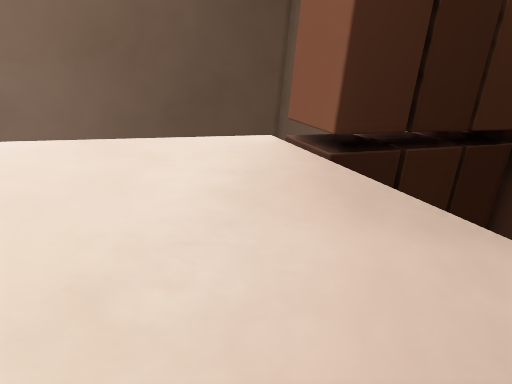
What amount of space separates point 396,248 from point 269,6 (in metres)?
2.618

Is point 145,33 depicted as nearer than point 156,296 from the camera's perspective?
No

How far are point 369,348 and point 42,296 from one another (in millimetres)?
191

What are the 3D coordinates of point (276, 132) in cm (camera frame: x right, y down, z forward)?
(15.6, -45.2, 297.7)

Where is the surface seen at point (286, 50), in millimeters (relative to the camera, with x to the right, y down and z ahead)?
(217, -1005, 2781)

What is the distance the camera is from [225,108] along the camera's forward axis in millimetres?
2712

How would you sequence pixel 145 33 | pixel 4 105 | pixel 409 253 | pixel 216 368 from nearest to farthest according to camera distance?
pixel 216 368 → pixel 409 253 → pixel 4 105 → pixel 145 33

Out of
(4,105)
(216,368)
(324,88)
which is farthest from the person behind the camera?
(4,105)

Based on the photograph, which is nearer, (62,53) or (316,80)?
(316,80)

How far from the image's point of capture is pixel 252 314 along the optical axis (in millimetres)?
233

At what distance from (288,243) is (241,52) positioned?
2508 mm

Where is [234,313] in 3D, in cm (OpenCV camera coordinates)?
(-1.3, 7.2, 23.2)

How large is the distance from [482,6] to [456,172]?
322 millimetres

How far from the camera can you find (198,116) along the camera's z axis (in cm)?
263.9

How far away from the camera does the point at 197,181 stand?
45.1 centimetres

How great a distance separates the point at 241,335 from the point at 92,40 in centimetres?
236.4

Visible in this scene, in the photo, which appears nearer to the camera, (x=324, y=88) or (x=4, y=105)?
(x=324, y=88)

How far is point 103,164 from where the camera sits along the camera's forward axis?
0.480 metres

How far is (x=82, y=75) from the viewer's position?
222.8 cm

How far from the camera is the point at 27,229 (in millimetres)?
308

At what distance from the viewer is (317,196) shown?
0.438m

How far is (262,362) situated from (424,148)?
65.8 cm

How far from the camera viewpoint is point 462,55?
2.321 feet
